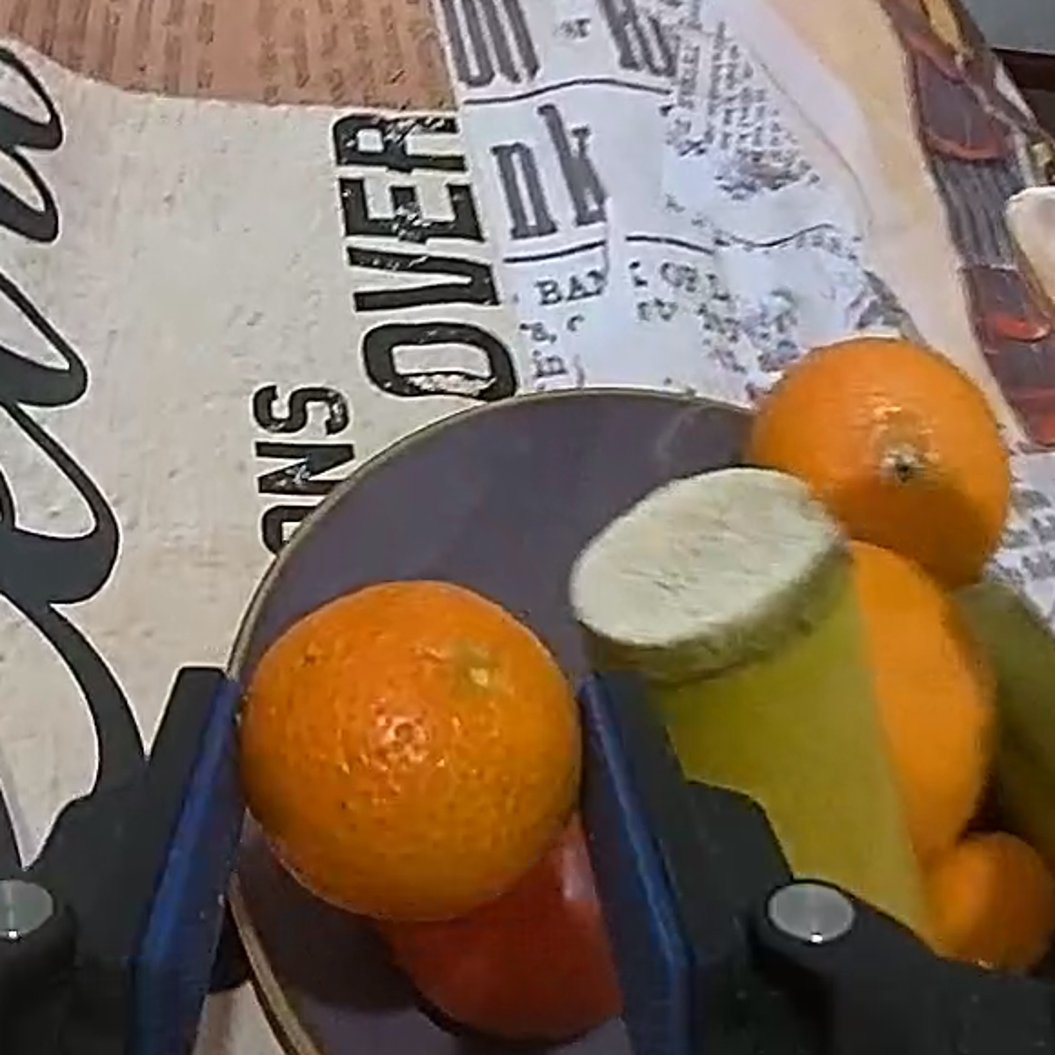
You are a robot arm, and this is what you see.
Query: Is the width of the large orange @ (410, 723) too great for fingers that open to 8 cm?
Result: No.
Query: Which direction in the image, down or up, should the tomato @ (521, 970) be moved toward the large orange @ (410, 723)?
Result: up
